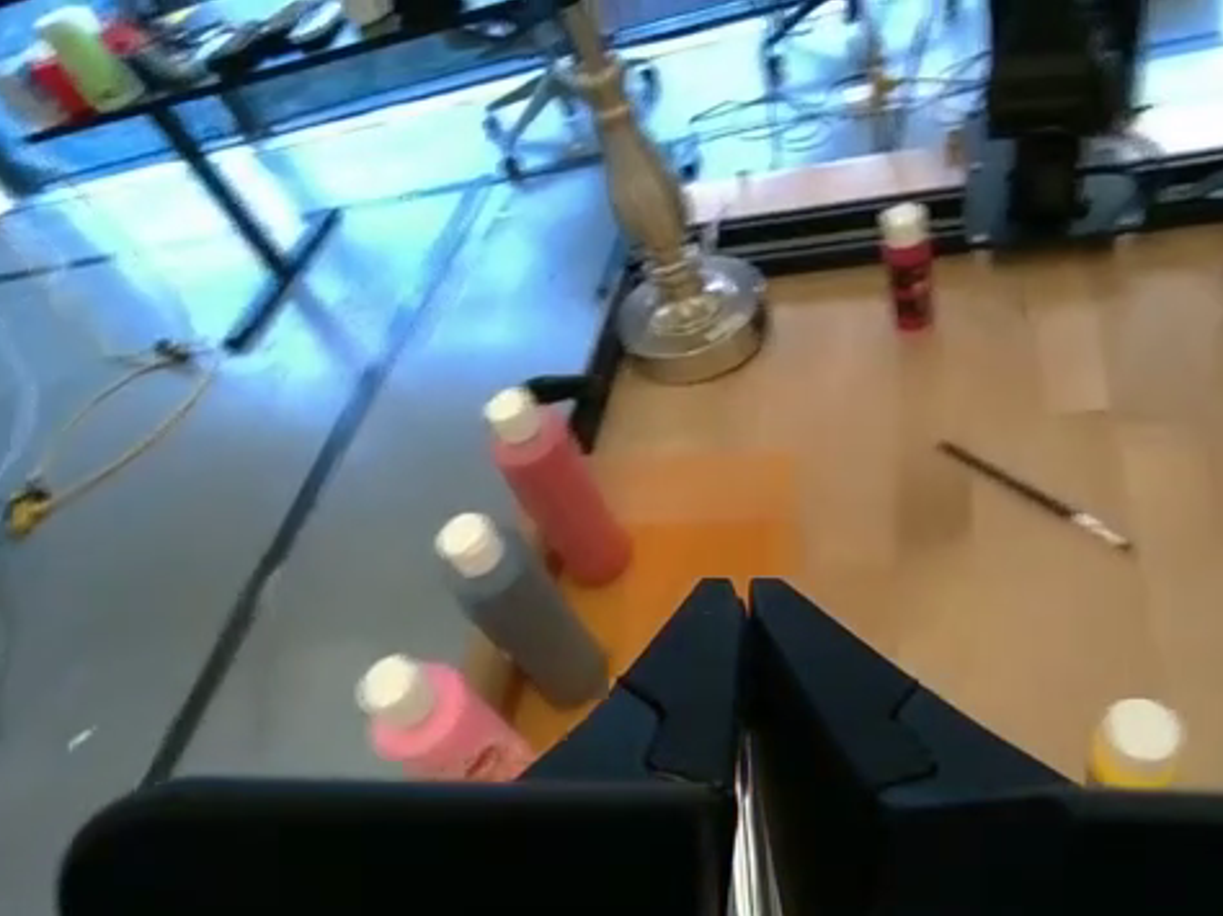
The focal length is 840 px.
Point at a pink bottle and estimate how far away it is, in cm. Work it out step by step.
Position in the image: (537, 452)
Edge pixels: (523, 505), (588, 467)
Size in the image = sqrt((588 - 523)^2 + (505 - 467)^2) = 75 px
Physical size ≈ 4.7 cm
Depth = focal length * physical size / size in the image = 840 * 4.7 / 75 = 52.6 cm
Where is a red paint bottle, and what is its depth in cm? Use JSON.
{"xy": [904, 220], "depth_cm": 60.5}
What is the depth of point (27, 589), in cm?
220.4
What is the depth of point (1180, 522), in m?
0.495
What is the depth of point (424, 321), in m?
2.484
